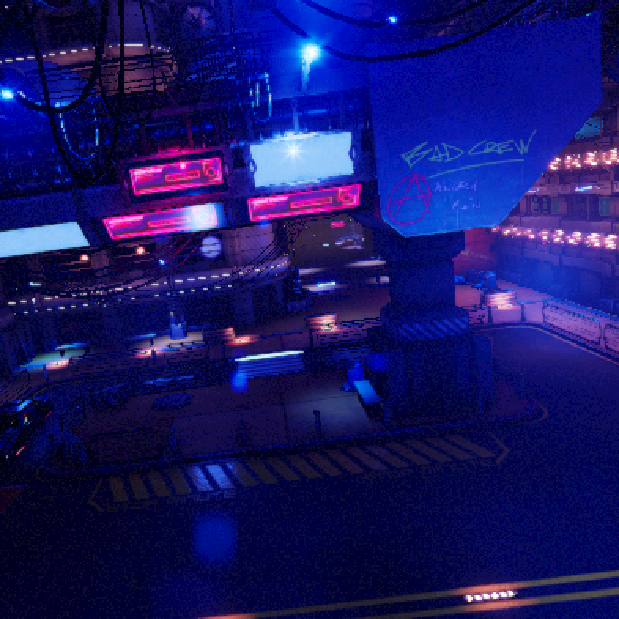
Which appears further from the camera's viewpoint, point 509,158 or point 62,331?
point 62,331

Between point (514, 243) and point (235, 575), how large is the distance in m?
36.3

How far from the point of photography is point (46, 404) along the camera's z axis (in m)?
23.3

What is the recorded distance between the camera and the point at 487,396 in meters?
21.3

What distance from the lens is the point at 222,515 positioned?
51.4ft

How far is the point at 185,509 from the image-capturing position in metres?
16.1

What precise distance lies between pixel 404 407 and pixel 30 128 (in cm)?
1704

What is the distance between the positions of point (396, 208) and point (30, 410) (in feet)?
59.2

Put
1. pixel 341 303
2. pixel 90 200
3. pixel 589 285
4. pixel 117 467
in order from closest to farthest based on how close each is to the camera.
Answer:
pixel 90 200 → pixel 117 467 → pixel 589 285 → pixel 341 303

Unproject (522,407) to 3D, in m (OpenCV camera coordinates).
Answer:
(8.12, 3.75, 20.88)

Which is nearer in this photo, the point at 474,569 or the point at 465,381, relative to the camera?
the point at 474,569

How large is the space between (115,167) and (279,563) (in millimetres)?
12591

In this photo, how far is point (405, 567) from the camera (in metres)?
13.1

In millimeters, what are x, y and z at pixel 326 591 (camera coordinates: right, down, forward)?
(337, 6745, 12505)

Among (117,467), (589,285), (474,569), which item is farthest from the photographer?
(589,285)

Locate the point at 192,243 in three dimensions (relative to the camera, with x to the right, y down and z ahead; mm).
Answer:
(-8923, -5026, 37110)

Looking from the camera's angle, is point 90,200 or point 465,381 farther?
point 465,381

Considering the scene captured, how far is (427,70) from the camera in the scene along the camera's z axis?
16.2 metres

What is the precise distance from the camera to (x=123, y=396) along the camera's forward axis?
25.0 m

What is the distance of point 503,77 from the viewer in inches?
649

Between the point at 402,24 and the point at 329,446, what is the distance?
54.8 feet

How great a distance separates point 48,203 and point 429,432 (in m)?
16.0

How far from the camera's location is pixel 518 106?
16.7 meters
